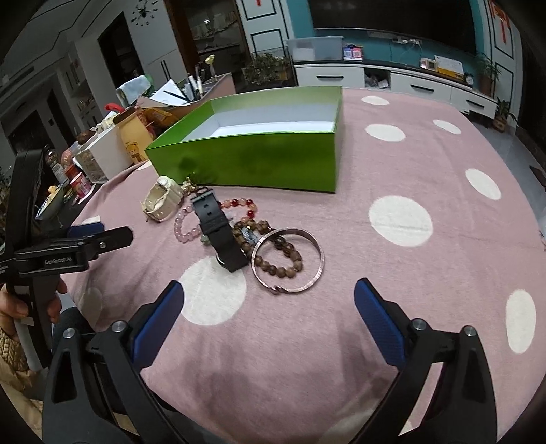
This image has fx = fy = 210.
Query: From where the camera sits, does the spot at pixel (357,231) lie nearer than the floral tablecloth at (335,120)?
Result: Floral tablecloth not visible
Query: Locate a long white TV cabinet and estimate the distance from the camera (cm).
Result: (403,80), 117.8 centimetres
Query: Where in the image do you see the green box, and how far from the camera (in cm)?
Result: (252,164), 23.0 centimetres
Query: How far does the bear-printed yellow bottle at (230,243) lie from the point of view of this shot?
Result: Not in the image
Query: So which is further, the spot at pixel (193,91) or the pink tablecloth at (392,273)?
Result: The spot at pixel (193,91)
